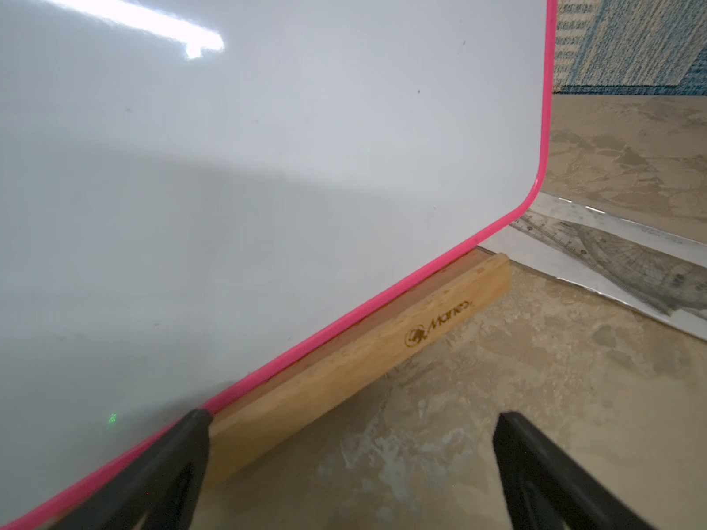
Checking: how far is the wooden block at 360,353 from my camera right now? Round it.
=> 11 centimetres
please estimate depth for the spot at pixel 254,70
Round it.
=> 8 centimetres
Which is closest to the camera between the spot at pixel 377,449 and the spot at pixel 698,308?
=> The spot at pixel 377,449
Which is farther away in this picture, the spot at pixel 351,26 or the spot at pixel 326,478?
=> The spot at pixel 326,478
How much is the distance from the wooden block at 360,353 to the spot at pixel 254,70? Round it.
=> 9 centimetres
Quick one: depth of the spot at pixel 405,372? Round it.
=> 17 centimetres
